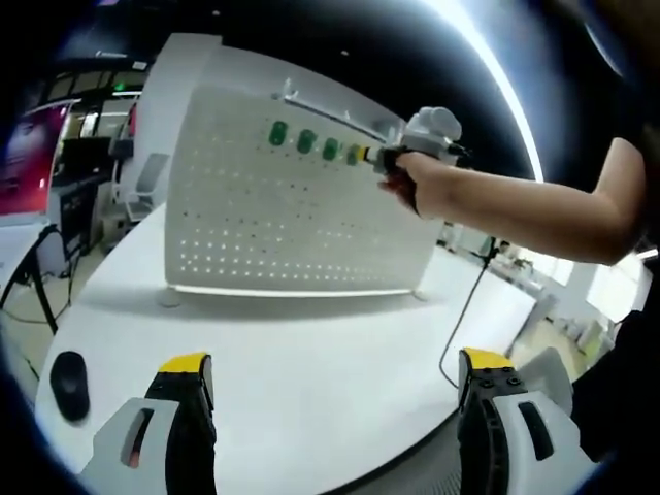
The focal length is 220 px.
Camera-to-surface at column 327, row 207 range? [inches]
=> 16.9
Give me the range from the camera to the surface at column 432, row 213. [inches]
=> 8.9
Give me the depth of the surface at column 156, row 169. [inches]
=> 55.6
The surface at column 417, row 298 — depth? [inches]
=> 25.9
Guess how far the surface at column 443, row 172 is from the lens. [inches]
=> 7.8
